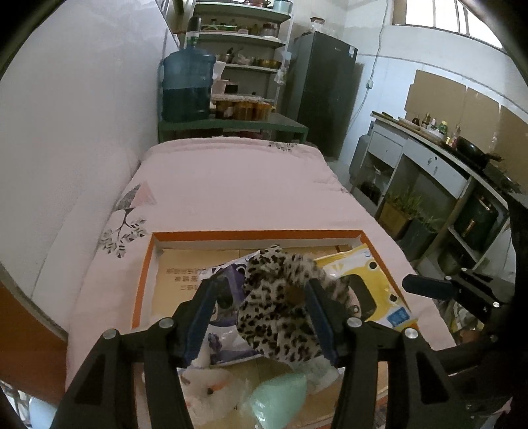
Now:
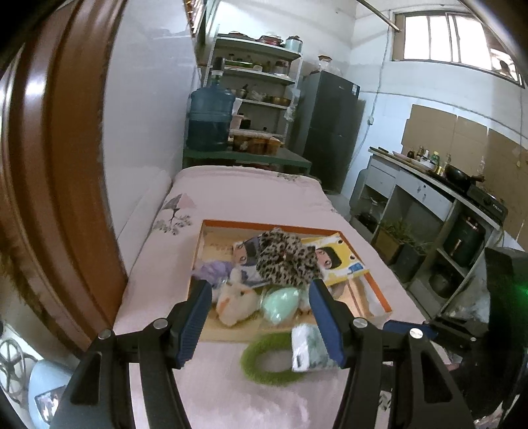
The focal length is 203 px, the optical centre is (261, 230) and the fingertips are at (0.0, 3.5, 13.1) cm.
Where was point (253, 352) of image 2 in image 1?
out of view
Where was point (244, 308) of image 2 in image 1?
[215, 414]
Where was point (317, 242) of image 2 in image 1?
[336, 264]
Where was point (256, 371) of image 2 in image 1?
out of view
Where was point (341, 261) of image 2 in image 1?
[375, 303]
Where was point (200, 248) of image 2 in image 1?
[150, 281]
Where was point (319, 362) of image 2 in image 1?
out of view
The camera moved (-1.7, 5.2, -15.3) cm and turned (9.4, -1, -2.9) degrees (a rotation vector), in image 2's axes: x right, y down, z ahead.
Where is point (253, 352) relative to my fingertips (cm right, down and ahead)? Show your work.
Match in image 1: out of view, so can't triangulate
Depth by eye ≈ 19.0 cm
Right of the camera ≈ -0.9 cm
Down from the camera ≈ 13.1 cm
From the fingertips = (right, down, depth) - fingertips = (-0.9, 13.1, 19.0) - (0.0, 3.5, 13.1) = (-0.9, 9.6, 5.9) cm
If I closed now, would that point be between the fingertips? no
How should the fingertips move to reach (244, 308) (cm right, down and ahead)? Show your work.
Match in image 1: (215, 414)
Lens distortion: too large to triangulate
Depth by eye ≈ 23.3 cm
Right of the camera ≈ -2.1 cm
Down from the camera ≈ 9.5 cm
From the fingertips = (right, down, depth) - fingertips = (-2.1, 9.5, 23.3) - (0.0, 3.5, 13.1) = (-2.1, 6.0, 10.2) cm
If I closed now, would that point be between the fingertips? no
